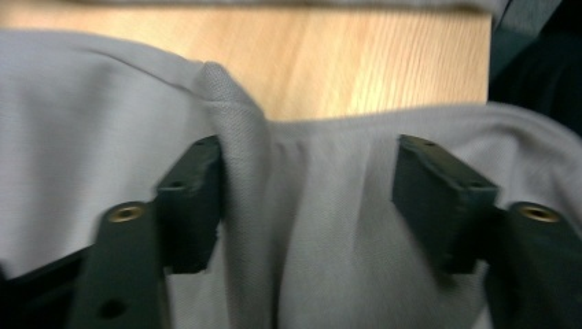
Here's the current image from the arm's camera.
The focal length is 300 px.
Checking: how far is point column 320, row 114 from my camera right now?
12.9 cm
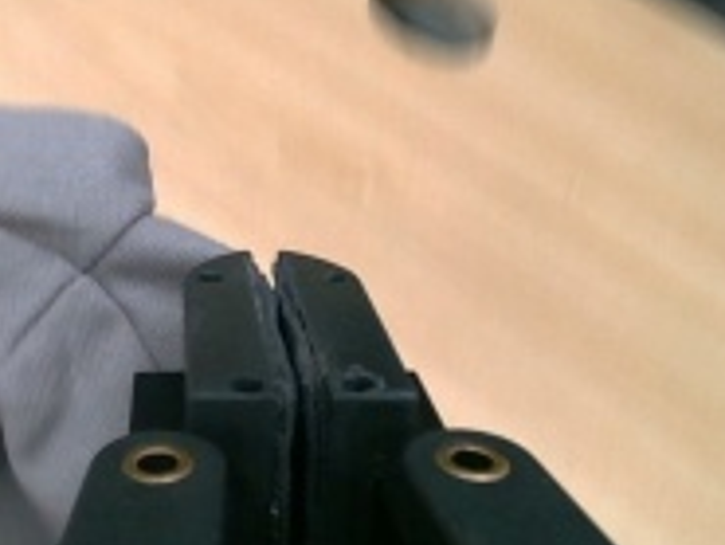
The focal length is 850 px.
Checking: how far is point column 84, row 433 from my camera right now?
9.7 cm
